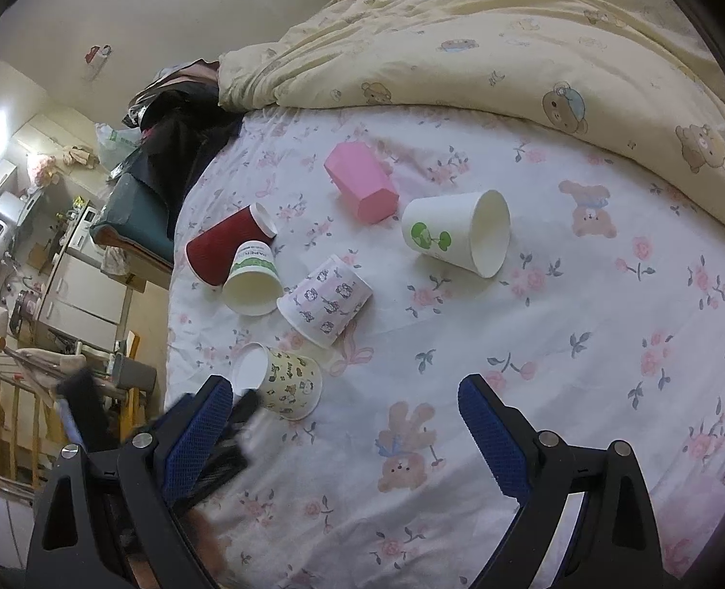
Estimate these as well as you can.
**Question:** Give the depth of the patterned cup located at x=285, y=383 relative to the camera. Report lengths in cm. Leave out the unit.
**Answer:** 24.6

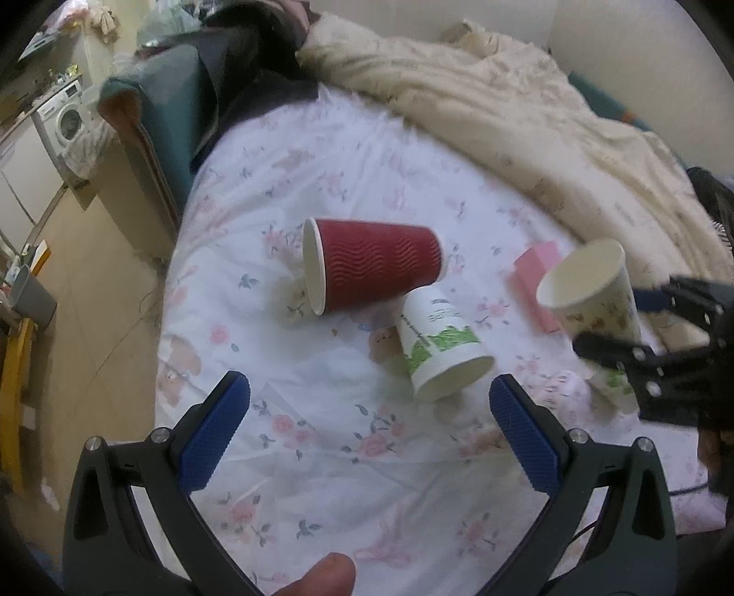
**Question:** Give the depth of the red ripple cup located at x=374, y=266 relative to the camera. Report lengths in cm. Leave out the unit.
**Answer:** 22.8

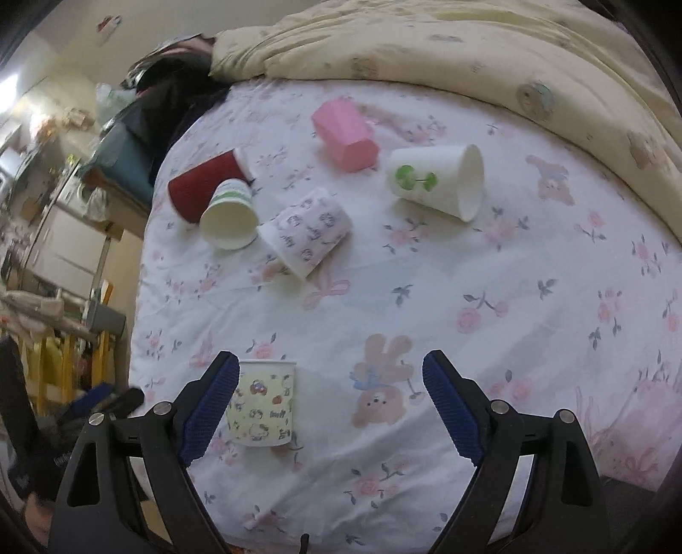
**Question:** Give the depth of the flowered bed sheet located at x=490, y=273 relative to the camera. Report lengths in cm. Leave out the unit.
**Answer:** 19.2

